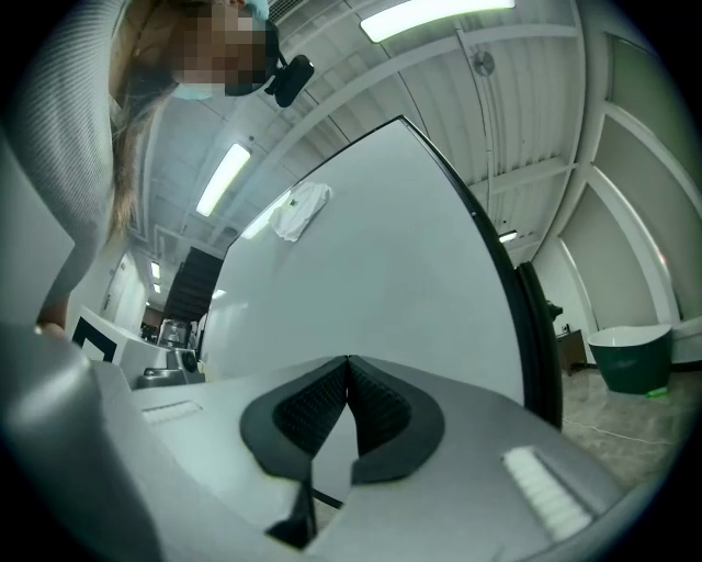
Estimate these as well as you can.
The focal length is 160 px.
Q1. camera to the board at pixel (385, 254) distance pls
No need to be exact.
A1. 23 centimeters.

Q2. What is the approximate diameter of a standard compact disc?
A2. About 12 centimetres.

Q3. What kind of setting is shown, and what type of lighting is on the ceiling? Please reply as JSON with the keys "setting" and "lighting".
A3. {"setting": "indoor room", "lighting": "long rectangular light fixtures"}

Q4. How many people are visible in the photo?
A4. There is one person visible in the photo.

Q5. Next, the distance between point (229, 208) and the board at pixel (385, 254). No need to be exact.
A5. 223 centimeters.

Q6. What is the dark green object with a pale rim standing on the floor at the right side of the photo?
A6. It appears to be a freestanding bathtub.

